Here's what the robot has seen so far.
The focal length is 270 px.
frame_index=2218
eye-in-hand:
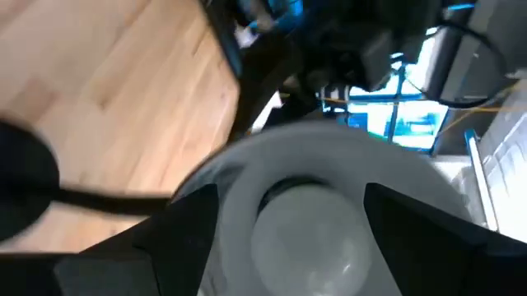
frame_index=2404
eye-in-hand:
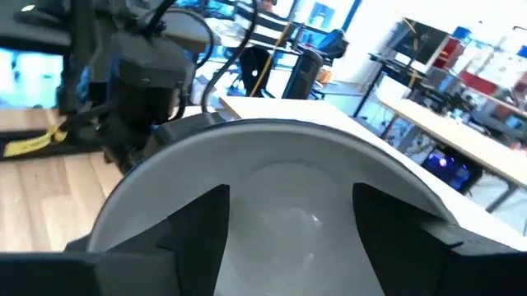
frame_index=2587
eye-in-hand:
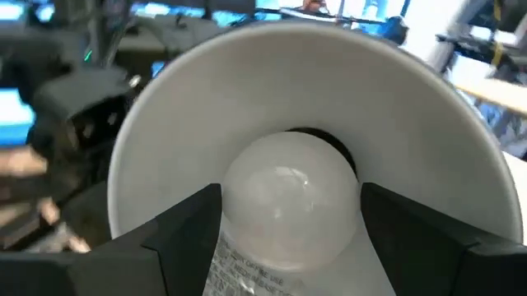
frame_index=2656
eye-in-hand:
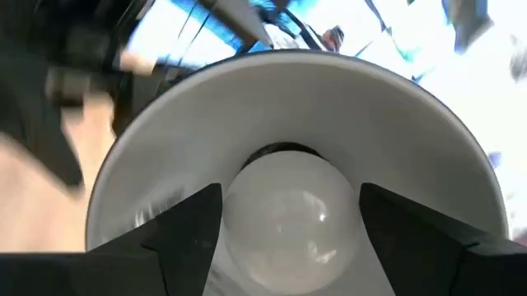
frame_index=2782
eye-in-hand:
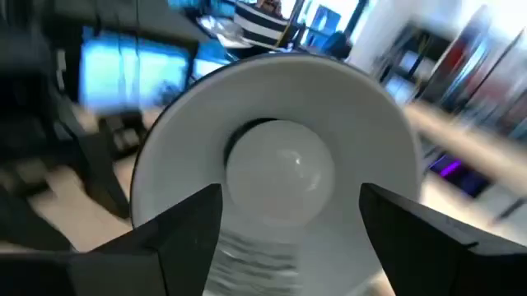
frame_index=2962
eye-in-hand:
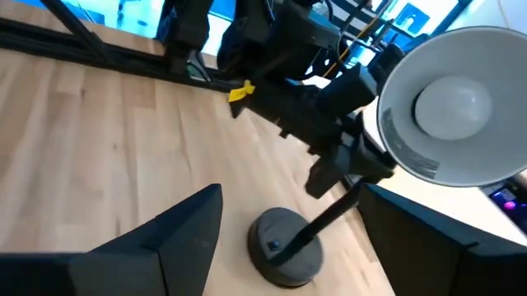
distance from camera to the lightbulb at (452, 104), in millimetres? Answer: 243mm
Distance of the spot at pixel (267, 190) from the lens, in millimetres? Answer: 516mm
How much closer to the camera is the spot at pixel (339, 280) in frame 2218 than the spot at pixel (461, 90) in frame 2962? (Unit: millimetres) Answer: 103mm
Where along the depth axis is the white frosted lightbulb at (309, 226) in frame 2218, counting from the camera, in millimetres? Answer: 138mm
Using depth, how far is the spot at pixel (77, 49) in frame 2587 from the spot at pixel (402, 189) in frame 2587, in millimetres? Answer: 254mm
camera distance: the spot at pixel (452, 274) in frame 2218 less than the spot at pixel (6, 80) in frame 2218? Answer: yes
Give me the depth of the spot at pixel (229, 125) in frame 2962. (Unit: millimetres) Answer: 608mm
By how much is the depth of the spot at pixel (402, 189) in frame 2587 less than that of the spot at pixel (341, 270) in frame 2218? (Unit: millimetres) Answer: 24mm
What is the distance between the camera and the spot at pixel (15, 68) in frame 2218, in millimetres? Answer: 272mm
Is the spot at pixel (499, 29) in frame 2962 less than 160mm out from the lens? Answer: no
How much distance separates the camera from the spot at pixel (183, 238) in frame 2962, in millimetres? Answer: 69mm
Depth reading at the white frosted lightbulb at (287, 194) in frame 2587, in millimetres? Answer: 103mm
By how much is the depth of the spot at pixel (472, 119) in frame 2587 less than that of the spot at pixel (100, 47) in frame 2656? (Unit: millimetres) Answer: 98mm
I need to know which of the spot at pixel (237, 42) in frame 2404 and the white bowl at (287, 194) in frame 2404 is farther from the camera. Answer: the spot at pixel (237, 42) in frame 2404
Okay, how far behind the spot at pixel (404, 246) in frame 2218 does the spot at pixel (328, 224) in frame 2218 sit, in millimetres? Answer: 57mm
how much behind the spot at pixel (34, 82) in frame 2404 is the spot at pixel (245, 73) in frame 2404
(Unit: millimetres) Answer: 938mm
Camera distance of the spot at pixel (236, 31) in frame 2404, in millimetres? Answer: 2240mm
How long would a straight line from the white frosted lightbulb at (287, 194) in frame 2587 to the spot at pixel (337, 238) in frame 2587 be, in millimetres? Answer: 27mm
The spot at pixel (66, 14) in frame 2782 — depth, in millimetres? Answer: 639mm
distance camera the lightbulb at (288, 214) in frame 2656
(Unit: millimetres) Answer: 102mm
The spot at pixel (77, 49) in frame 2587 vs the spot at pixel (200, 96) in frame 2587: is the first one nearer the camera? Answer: no
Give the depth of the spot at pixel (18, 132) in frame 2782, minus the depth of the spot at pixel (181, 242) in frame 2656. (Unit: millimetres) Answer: 113mm
